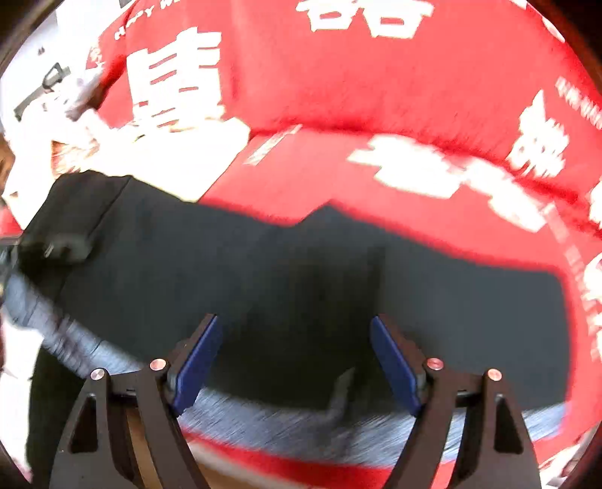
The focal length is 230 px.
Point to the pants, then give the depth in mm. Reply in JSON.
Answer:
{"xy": [263, 271], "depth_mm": 198}

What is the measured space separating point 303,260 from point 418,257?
0.110m

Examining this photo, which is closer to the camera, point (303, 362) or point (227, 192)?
point (303, 362)

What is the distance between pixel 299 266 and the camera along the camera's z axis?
19.8cm

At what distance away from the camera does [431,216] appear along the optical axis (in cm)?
24.8

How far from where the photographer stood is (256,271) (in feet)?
0.652

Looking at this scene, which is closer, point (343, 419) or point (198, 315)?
point (343, 419)

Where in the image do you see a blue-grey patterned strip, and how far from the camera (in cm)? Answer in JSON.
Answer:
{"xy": [282, 421], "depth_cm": 14.6}

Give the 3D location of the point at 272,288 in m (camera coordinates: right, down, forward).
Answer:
(-0.019, 0.026, 0.190)

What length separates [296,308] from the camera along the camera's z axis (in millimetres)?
181

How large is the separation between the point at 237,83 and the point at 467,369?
1.983 feet

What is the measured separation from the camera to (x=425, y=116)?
310 millimetres

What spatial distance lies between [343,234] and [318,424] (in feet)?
0.539

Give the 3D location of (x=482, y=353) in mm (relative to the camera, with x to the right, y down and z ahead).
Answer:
(165, 85, 141)

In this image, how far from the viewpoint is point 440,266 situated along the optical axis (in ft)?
0.636

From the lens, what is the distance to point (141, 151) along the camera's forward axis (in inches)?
18.22

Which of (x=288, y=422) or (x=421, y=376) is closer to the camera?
(x=421, y=376)

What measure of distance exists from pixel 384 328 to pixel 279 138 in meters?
0.453

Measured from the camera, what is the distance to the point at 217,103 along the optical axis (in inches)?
16.98
